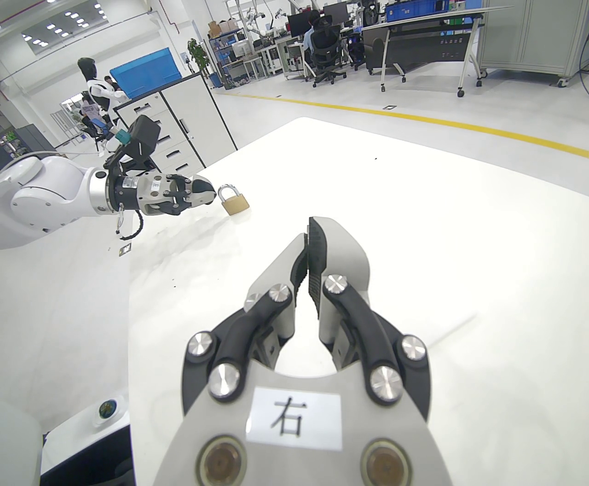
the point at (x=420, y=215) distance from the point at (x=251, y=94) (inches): 222.8
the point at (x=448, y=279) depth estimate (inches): 9.0
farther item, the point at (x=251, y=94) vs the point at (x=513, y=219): point at (x=251, y=94)
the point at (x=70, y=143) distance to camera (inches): 168.3
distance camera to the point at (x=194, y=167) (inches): 82.0
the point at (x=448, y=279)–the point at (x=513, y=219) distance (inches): 4.8
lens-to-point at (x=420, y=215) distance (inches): 11.7
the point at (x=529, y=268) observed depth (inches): 8.2
